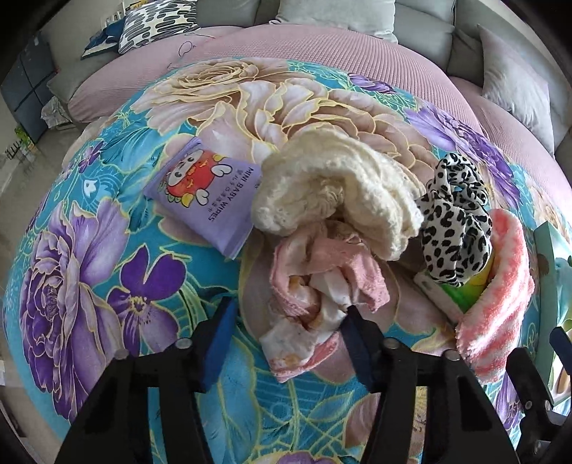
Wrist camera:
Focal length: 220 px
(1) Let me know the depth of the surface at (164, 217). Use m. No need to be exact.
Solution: 0.14
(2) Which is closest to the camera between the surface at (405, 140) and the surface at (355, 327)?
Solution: surface at (355, 327)
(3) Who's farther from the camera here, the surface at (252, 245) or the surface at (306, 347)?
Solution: surface at (252, 245)
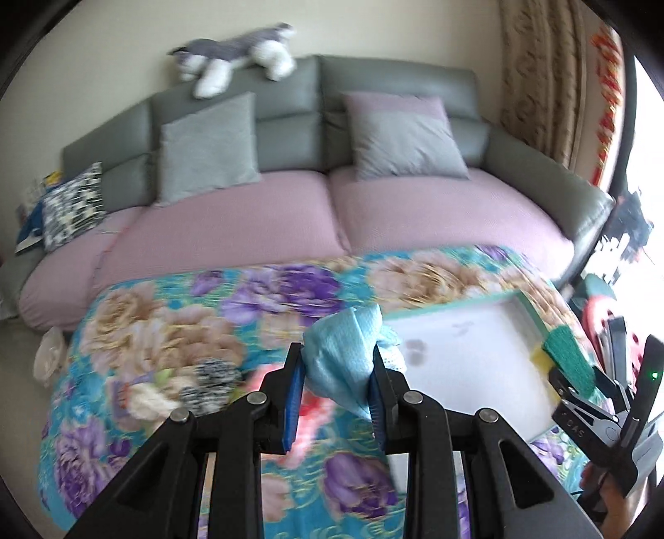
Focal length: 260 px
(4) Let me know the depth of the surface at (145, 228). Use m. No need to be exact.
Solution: 0.64
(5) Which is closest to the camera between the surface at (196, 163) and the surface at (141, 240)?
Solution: surface at (141, 240)
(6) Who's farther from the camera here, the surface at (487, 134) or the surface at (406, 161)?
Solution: surface at (487, 134)
